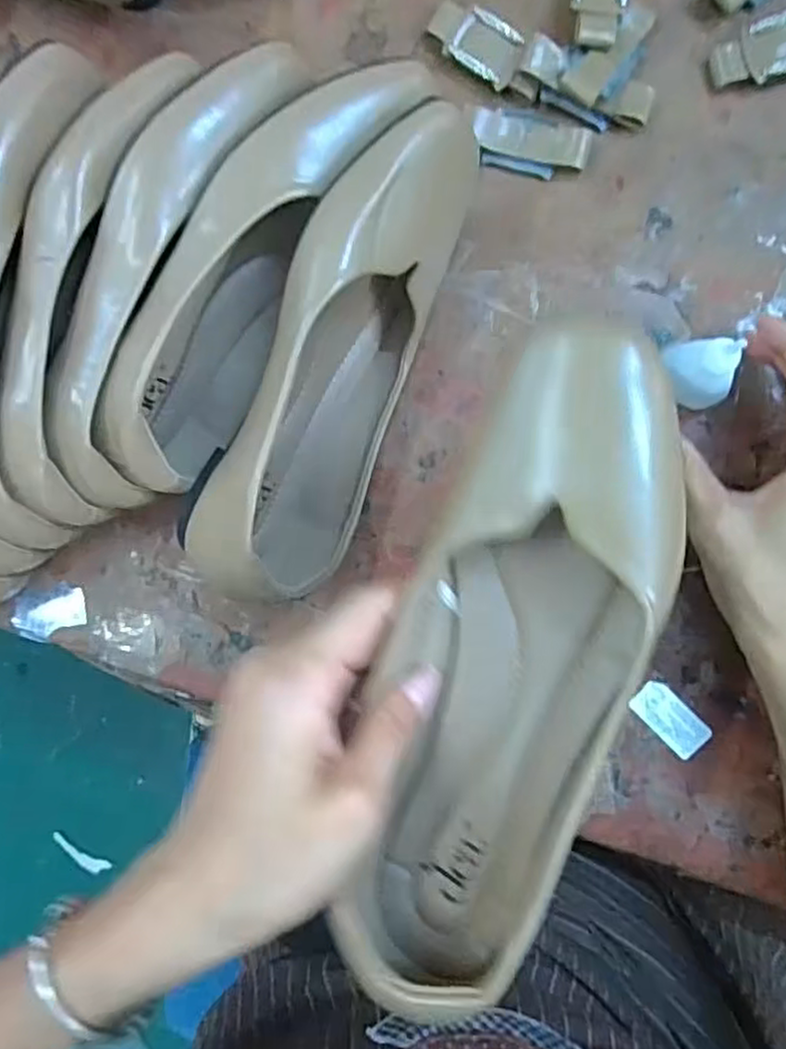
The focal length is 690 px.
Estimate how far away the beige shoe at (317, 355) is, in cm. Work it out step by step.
Edge pixels: (446, 100), (245, 598)
Physical size across the line of sight ≈ 25.3 cm
Size in the image = √((446 − 245)² + (598 − 100)²) = 537 px
Depth = focal length × physical size ÷ size in the image = 690 × 25.3 ÷ 537 = 32.5 cm
